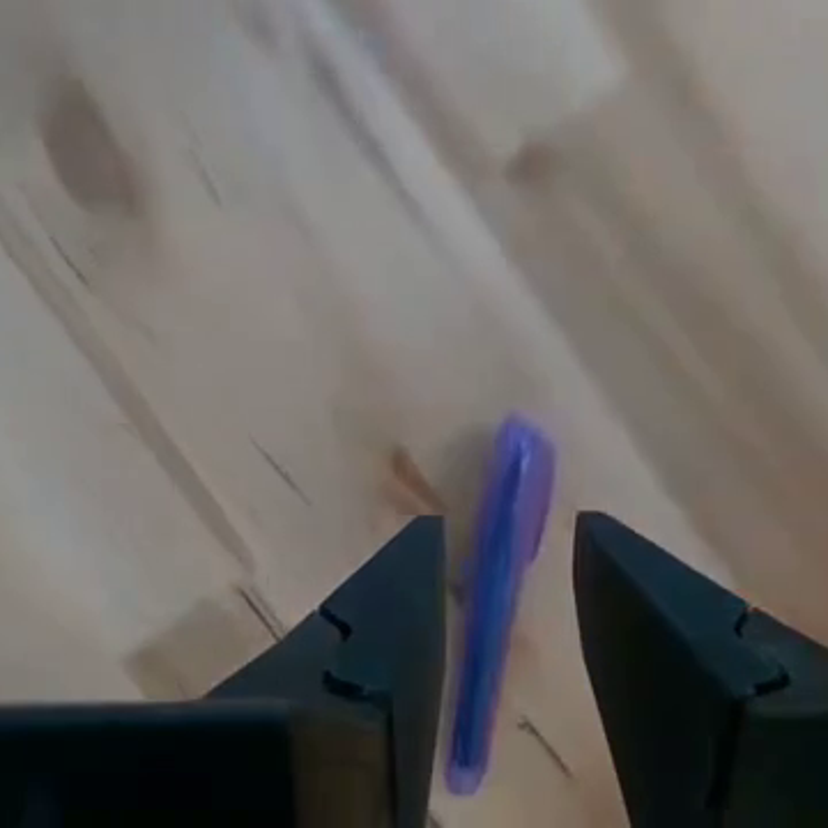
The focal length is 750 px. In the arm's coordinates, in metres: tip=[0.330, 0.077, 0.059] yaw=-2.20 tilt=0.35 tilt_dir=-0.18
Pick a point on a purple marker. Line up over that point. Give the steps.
Purple marker: at (520, 468)
Where the gripper would land: (536, 483)
Error right in the image ≈ -0.004 m
Error up in the image ≈ 0.003 m
Image right, in the arm's axes = (cos(yaw), sin(yaw)) = (cos(-2.20), sin(-2.20)) = (-0.589, -0.808)
Image up, in the arm's axes = (-sin(yaw), cos(yaw)) = (0.808, -0.589)
Move = error right × image right + error up × image up = -0.004 × (-0.589, -0.808) + 0.003 × (0.808, -0.589) = (0.005, 0.001) m
New position = tip + move = (0.330, 0.077) + (0.005, 0.001) = (0.335, 0.078) m
Distance to move = √(0.005² + 0.001²) = 0.005 m
Lined up before moving (within 0.02 m)? 0.005 < 0.02, so yes
